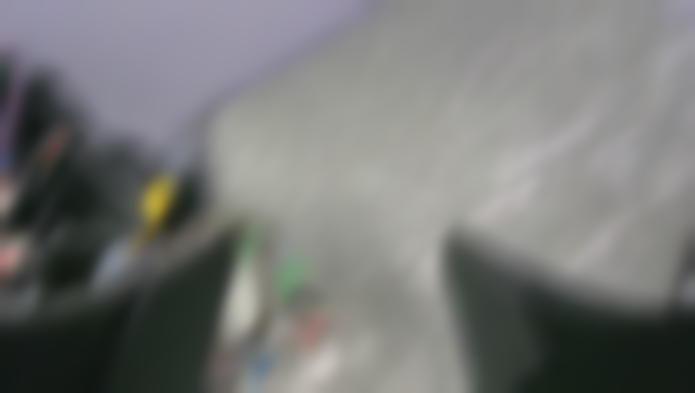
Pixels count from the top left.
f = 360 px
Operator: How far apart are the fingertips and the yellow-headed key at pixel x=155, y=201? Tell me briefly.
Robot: approx 144 millimetres
